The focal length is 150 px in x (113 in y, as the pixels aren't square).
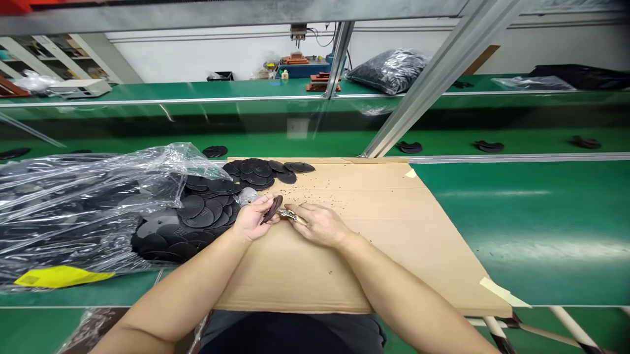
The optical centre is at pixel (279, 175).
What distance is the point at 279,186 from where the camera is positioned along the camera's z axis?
426mm

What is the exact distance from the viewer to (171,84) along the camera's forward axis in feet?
6.609

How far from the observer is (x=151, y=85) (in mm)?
1984

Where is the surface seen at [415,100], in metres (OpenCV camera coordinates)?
(0.254, -0.186, 0.288)

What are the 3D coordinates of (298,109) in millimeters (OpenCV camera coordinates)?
(205, -942, 1654)

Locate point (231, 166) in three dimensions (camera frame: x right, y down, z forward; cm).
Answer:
(-14.5, -3.9, 45.9)

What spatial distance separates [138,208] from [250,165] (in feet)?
0.887

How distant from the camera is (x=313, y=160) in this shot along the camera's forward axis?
0.477m

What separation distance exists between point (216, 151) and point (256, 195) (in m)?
0.275

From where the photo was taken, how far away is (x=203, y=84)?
1963 mm

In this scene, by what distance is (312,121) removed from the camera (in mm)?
1418

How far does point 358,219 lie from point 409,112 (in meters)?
0.315

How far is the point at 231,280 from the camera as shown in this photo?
0.283 metres

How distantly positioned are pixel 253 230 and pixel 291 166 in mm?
257

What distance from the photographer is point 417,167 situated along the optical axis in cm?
46.0

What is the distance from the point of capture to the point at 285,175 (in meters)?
0.446
